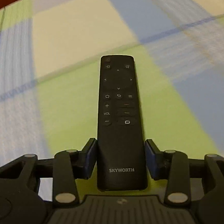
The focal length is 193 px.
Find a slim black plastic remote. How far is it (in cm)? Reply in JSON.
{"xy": [119, 112], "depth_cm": 16.9}
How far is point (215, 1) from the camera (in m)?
0.31
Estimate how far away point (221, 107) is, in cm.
19.3
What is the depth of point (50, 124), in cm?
19.8
